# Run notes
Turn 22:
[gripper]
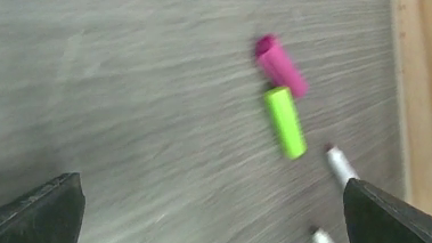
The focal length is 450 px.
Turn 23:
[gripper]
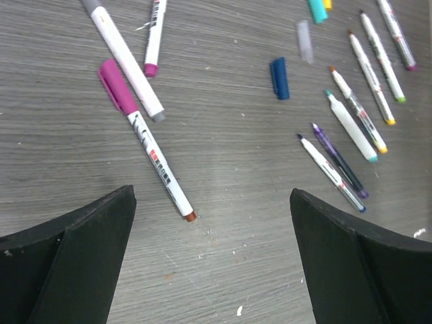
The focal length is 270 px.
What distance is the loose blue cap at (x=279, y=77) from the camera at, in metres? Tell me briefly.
0.265 m, roughly.
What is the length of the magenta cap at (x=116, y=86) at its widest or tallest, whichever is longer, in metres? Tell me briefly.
around 0.040 m
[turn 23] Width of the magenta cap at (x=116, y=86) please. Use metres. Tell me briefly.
Somewhere near 0.015 m.
